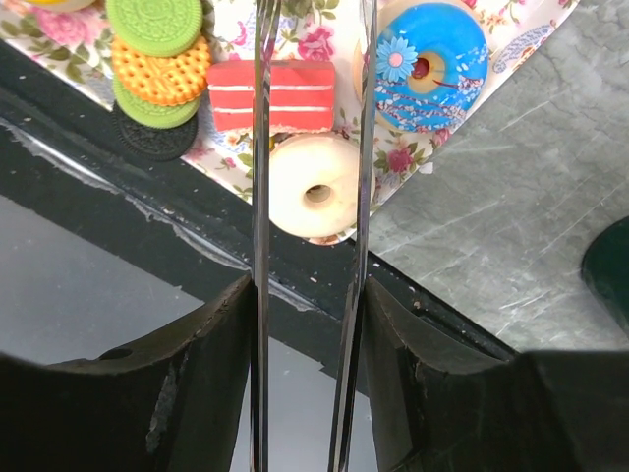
Estimate depth: the surface at (64, 274). Give it in inches.
Answer:
roughly 11.9 inches
Depth to the surface at (525, 245), please. Give it in inches.
Answer:
roughly 11.3 inches
Guess how far the surface at (373, 236) is from the lens. Give it in inches.
Answer:
roughly 11.2 inches
What's the camera depth reading for the surface at (200, 74) (inches)?
Answer:
roughly 7.9 inches
Depth to the surface at (43, 228), please. Give it in inches.
Answer:
roughly 11.0 inches
Give the 3D distance separating the surface at (373, 236) and the surface at (525, 245). Give it in inches.
Answer:
roughly 4.5 inches
